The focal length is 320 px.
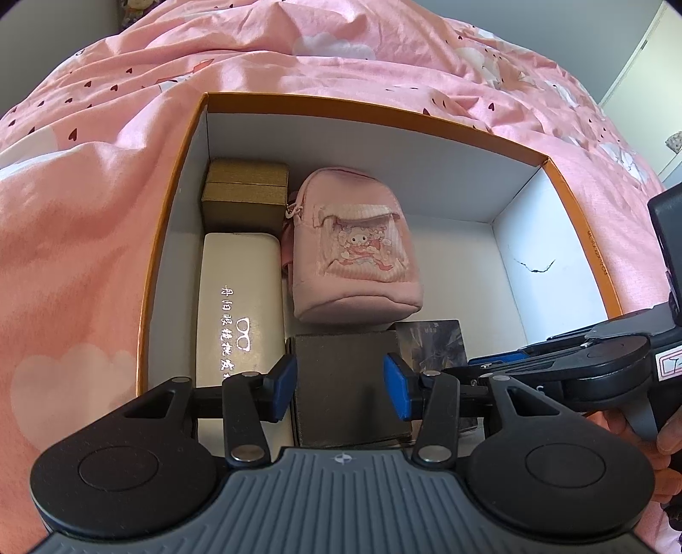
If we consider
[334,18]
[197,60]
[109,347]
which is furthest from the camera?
[334,18]

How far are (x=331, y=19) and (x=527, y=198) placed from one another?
1.370 feet

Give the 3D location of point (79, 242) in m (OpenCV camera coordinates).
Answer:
(-0.184, -0.030, 0.166)

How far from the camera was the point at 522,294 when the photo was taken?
0.286m

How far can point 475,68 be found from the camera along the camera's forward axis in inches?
20.13

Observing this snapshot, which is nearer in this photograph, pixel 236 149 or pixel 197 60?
pixel 236 149

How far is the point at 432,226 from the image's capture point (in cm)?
30.9

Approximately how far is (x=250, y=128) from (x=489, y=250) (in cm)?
26.2

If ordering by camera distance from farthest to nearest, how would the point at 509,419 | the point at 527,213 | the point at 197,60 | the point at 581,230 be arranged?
the point at 197,60 > the point at 527,213 > the point at 581,230 > the point at 509,419

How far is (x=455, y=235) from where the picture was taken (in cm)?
31.3

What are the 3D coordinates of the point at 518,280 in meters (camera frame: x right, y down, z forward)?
(0.181, -0.005, 0.292)

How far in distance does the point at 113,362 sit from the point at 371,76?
493 millimetres

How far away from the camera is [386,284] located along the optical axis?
0.672 feet

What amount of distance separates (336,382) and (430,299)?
12.3cm

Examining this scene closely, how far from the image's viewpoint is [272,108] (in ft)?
0.610

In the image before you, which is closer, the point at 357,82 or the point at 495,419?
the point at 495,419

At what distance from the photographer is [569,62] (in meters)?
1.336

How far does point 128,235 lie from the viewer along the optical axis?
7.95 inches

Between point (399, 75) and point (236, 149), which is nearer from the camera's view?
point (236, 149)

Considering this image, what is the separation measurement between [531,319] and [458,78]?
0.392 meters

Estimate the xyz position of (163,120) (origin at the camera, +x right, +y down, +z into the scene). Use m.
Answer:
(-0.168, -0.155, 0.236)

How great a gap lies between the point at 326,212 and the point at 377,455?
0.171 m

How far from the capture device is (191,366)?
17.6 cm
